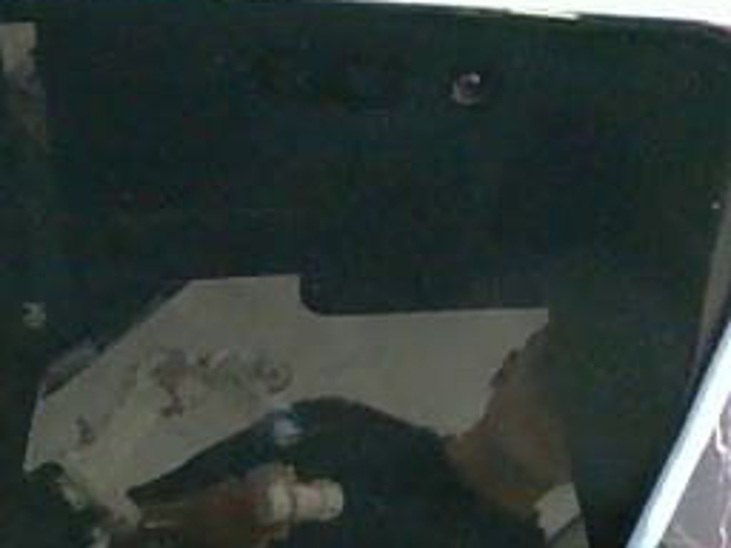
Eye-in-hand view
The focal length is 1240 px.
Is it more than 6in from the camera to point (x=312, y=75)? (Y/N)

N

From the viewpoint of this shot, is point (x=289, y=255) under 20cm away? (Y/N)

Y

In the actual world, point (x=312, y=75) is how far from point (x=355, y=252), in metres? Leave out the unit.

0.017

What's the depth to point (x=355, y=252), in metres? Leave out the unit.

0.101

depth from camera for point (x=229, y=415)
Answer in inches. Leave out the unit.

4.4

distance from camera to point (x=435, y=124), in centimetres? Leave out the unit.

9.4

